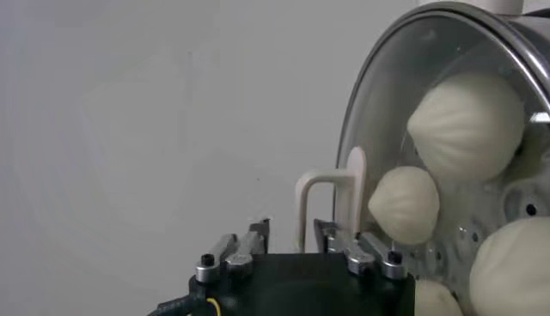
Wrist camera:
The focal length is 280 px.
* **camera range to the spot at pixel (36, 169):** 501 millimeters
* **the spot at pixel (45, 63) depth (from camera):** 479 millimeters
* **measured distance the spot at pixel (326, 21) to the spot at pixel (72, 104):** 471 millimeters
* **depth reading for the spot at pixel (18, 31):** 470 millimeters
